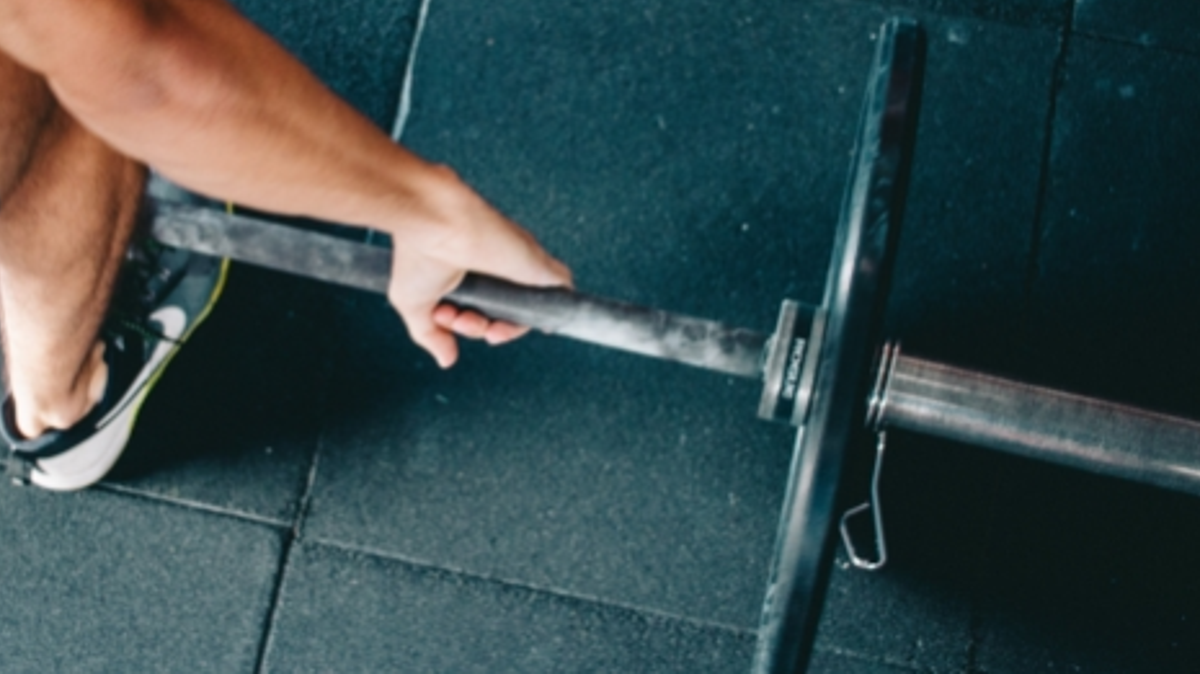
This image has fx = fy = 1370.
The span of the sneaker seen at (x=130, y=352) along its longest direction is 0.264 meters.
